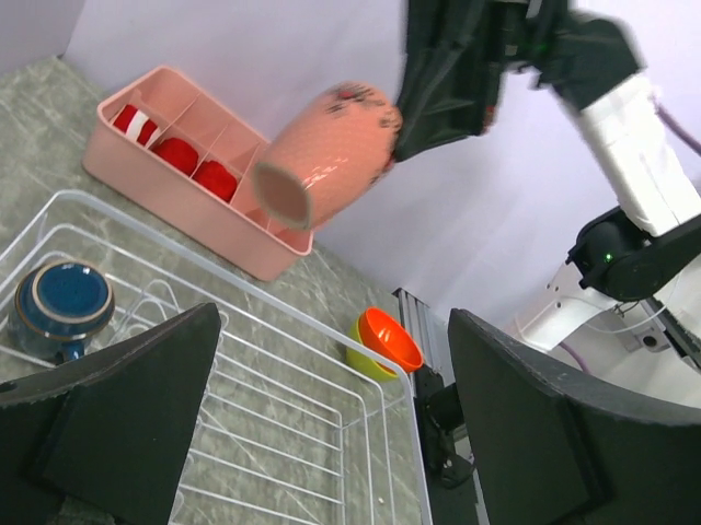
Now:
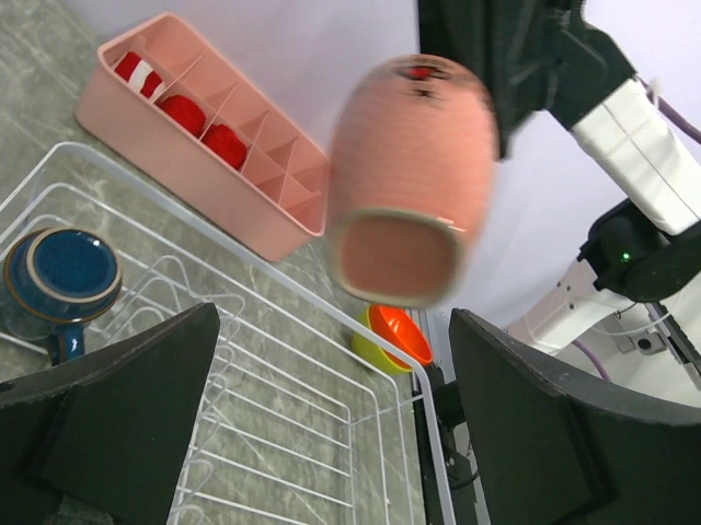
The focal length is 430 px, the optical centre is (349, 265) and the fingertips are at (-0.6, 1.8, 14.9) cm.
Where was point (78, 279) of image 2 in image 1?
[75, 303]
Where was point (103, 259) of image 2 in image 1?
[95, 285]
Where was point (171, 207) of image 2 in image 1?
[163, 241]
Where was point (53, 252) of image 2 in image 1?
[53, 282]
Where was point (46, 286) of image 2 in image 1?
[49, 310]
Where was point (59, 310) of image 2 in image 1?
[62, 330]
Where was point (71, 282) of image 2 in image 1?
[70, 306]
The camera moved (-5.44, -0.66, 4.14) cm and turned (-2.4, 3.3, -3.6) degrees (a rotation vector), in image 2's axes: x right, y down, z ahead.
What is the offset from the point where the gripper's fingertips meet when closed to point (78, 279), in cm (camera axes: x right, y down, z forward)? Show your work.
Match in image 1: (75, 303)
Lens distortion: small
With the camera's turn undone = (75, 303) rotated by (2.4, -3.3, 3.6) degrees = (38, 267)
Disparity in x = 38 − 78 = -40 px
Pixels from centre = 38 − 349 = -311 px
Depth = (focal length × move right − pixels from centre × move ahead) / disparity = (430 × (-5.44) − (-311) × 4.14) / (-40) = (-2339.2 − (-1287.54)) / (-40) = -1051.66 / (-40) = 26.3 cm
Right of the camera ≈ -16.8 cm
Down from the camera ≈ 0.9 cm
From the fingertips = (right, down, depth) − fingertips = (-16.8, 0.9, 26.3) − (-0.6, 1.8, 14.9) = (-16.2, -0.9, 11.4) cm
Between the fingers? no
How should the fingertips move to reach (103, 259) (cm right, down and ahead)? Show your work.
Match in image 1: (95, 285)
Lens distortion: small
With the camera's turn undone = (95, 285) rotated by (2.4, -3.3, 3.6) degrees = (60, 250)
Disparity in x = 60 − 103 = -43 px
Pixels from centre = 60 − 349 = -289 px
Depth = (focal length × move right − pixels from centre × move ahead) / disparity = (430 × (-5.44) − (-289) × 4.14) / (-43) = (-2339.2 − (-1196.46)) / (-43) = -1142.74 / (-43) = 26.6 cm
Right of the camera ≈ -15.4 cm
Down from the camera ≈ -0.3 cm
From the fingertips = (right, down, depth) − fingertips = (-15.4, -0.3, 26.6) − (-0.6, 1.8, 14.9) = (-14.8, -2.1, 11.7) cm
Between the fingers? no
